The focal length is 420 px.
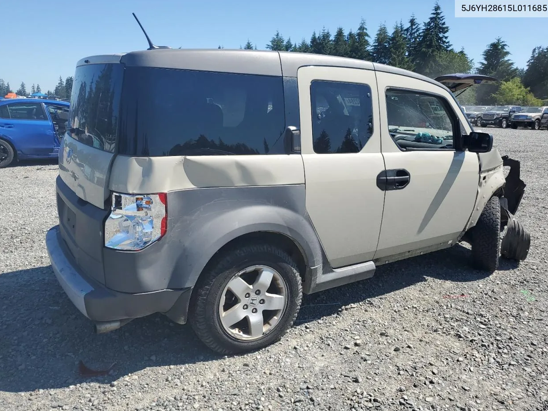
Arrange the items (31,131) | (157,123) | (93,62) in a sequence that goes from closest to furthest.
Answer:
(157,123)
(93,62)
(31,131)

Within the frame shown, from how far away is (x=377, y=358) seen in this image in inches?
118

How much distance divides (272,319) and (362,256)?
37.7 inches

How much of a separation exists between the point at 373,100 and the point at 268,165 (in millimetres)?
1154

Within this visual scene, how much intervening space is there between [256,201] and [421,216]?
1.72m

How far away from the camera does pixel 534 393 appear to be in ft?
8.77

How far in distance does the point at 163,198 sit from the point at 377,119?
186cm

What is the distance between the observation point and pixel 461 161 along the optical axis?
13.1 ft

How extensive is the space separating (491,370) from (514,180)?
138 inches

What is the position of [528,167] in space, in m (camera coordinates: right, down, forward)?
(7.25, -1.07, 12.01)

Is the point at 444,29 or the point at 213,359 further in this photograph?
the point at 444,29

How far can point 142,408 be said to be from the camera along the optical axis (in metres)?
2.48

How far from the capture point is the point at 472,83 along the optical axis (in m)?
10.9

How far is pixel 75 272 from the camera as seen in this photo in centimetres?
281

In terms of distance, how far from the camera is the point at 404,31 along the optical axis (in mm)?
75162

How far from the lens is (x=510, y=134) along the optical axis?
2551cm

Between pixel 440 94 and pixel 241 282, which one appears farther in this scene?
pixel 440 94

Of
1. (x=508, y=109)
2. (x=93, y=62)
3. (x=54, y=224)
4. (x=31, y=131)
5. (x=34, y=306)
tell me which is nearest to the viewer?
(x=93, y=62)

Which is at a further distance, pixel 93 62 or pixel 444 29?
pixel 444 29

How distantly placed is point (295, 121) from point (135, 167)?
1.15 m

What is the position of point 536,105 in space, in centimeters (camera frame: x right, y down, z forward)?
(3933, -1502, 6321)

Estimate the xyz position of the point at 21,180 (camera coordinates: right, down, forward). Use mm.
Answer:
(-5353, -526, 8951)

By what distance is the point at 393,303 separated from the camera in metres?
3.86
